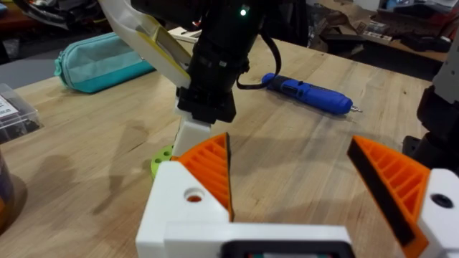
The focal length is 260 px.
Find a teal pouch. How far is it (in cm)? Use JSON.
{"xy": [100, 63], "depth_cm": 54.4}
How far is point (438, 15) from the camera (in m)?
1.34
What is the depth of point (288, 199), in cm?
36.5
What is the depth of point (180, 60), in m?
0.31
